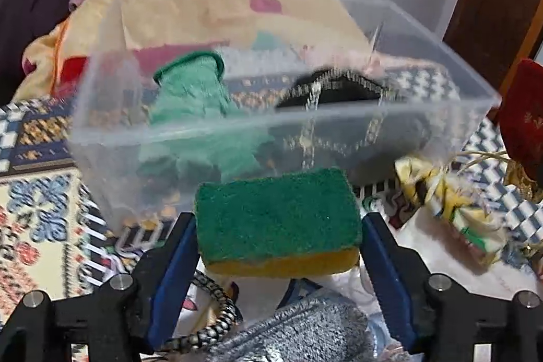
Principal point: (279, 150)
> What are the camera-frame x, y, z coordinates of the green glove, in cm? The axes are x right, y up, z backward.
-5.8, 3.0, -20.3
> What is the position of the sponge in cm, measured from the camera along the axes x right, y up, z backward?
0.5, -3.1, -11.2
